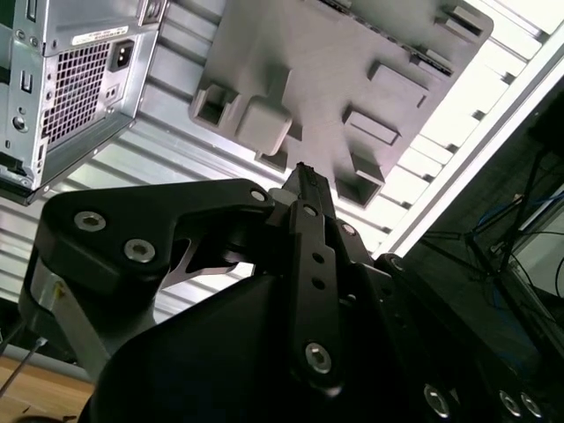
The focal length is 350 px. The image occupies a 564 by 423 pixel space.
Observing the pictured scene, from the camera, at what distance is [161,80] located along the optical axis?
34.6cm

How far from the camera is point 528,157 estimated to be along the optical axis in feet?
3.925

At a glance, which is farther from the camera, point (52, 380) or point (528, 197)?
point (528, 197)

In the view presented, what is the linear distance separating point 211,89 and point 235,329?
29.9 centimetres

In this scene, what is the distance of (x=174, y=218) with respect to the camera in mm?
88

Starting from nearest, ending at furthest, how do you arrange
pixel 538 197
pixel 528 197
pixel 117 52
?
pixel 117 52 < pixel 528 197 < pixel 538 197

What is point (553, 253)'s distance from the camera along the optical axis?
1275mm

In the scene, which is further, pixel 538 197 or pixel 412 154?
pixel 538 197

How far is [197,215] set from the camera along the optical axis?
9.5 centimetres

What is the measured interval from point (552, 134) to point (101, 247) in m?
1.440

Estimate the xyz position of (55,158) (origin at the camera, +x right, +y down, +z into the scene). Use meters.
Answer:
(-0.165, -0.037, 0.253)

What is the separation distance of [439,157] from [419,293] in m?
0.304

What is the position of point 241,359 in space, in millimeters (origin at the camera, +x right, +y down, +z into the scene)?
(-7, 28, 64)

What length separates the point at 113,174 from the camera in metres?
0.405

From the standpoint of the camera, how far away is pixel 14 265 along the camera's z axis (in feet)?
1.608

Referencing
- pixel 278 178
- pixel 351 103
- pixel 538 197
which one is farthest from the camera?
pixel 538 197

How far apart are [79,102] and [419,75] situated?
0.292m

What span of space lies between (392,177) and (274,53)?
18.2 cm

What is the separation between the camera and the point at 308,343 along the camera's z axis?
0.067 metres

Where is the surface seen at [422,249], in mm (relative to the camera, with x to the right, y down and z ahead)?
(581, 166, 1425)

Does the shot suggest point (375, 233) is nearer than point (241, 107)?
No

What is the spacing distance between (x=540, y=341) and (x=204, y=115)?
1045mm

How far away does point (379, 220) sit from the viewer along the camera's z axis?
41.9cm
